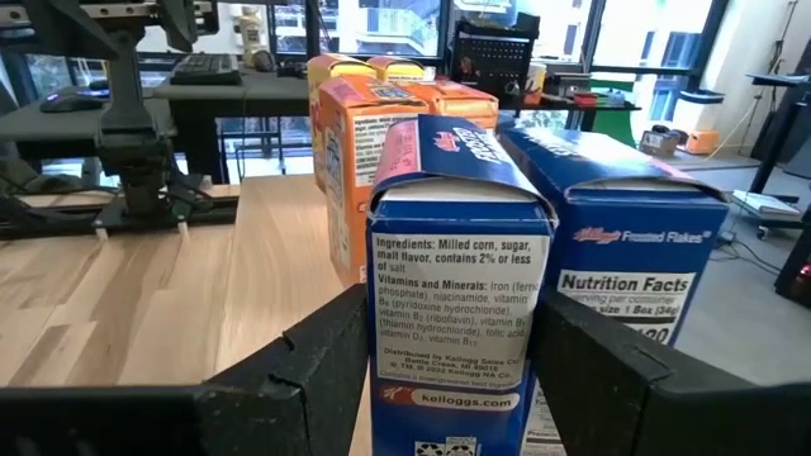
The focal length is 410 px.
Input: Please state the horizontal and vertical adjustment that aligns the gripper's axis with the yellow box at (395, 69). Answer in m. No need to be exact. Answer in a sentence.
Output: The gripper should go 0.03 m to the left and 0.06 m up.
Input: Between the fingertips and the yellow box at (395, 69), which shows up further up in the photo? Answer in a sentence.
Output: In the photo, the yellow box at (395, 69) appears further up.
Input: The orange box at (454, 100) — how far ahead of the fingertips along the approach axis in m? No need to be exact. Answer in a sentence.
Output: In the gripper's forward direction, the gap from the tips to the orange box at (454, 100) measures 0.14 m.
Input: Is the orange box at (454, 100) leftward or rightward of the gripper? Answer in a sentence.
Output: Relative to the end effector, the orange box at (454, 100) falls on the right.
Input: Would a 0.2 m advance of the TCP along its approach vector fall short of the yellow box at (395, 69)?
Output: yes
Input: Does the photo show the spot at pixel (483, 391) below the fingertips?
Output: Yes.
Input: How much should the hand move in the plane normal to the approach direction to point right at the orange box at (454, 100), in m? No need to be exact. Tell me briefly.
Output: Move 0.01 m to the right and 0.04 m up.
